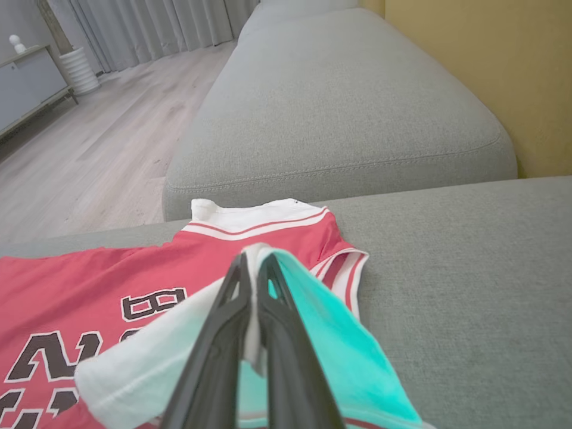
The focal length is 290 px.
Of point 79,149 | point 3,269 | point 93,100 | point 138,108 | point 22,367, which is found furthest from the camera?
point 93,100

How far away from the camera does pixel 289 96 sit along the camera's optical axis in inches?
22.55

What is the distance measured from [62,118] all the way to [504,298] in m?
2.951

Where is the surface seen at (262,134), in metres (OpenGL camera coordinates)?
(-0.040, 0.130, -0.494)

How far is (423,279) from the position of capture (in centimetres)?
22.2

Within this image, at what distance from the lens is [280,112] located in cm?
53.2

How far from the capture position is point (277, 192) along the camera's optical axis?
449mm

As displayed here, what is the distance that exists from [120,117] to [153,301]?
2093mm

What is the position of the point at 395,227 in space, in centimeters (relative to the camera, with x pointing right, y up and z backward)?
(9.6, -1.3, -27.3)

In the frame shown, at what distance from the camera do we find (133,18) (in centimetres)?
297.5

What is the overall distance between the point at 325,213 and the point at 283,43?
805 millimetres

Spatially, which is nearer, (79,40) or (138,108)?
(138,108)

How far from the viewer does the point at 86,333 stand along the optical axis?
0.703 feet

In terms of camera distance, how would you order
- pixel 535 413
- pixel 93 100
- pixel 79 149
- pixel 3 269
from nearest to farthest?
1. pixel 535 413
2. pixel 3 269
3. pixel 79 149
4. pixel 93 100

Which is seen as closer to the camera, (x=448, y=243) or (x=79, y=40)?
(x=448, y=243)

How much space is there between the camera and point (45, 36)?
247.6 cm

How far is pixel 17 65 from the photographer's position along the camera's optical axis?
1894 mm

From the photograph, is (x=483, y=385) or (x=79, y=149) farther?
(x=79, y=149)

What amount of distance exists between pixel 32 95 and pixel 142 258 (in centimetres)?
262.4

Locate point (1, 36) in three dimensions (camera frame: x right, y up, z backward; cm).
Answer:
(-222.7, 141.9, -207.7)

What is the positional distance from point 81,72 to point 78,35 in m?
0.660

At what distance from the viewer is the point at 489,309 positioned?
0.197 meters

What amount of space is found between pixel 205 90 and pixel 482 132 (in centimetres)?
185.8
